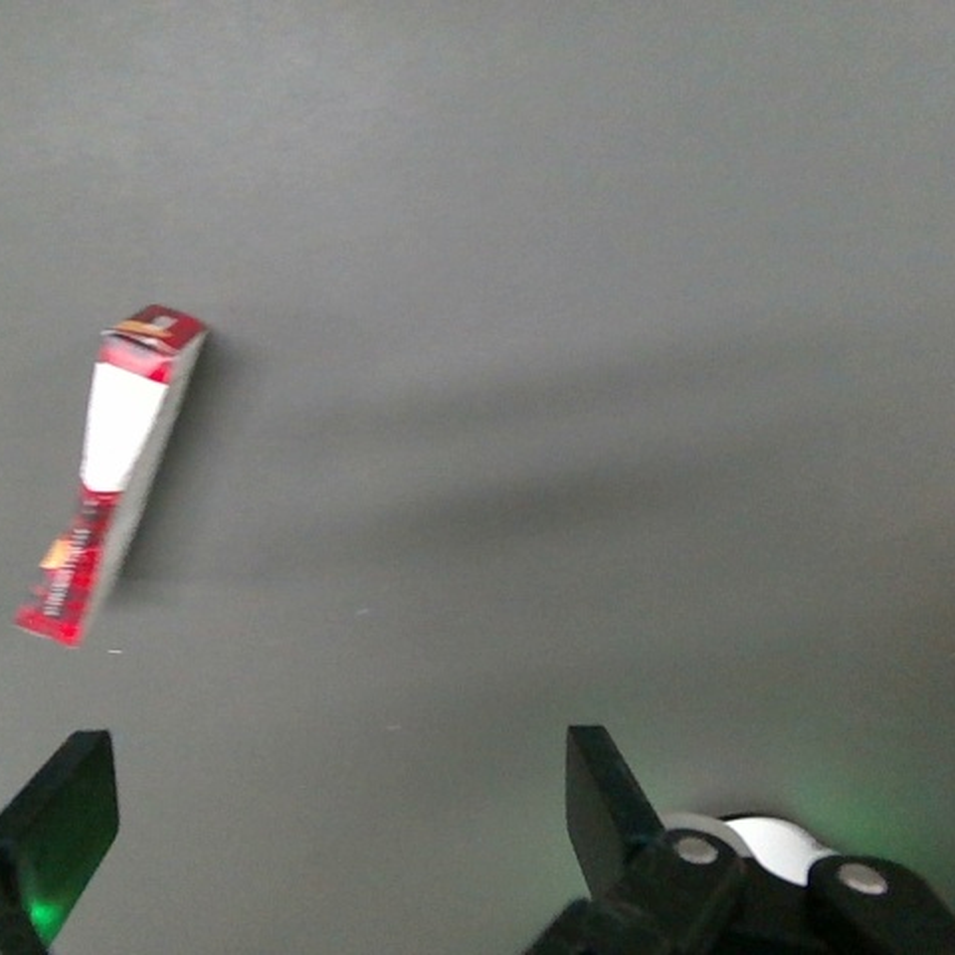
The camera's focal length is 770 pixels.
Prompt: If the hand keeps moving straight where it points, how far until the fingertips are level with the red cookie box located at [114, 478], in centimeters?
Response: Around 30.6 centimeters forward.

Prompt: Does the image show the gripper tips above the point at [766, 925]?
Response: Yes.

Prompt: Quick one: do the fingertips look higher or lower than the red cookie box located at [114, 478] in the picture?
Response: The fingertips are lower in the picture.

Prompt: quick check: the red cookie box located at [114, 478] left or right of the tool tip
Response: I'd say left.

